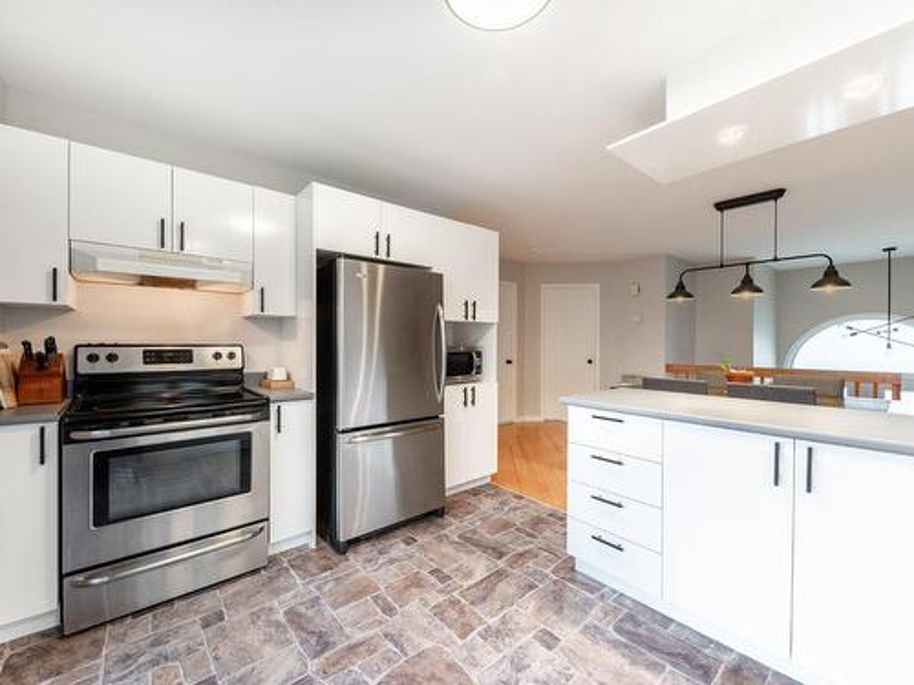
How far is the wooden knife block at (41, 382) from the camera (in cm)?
188.8
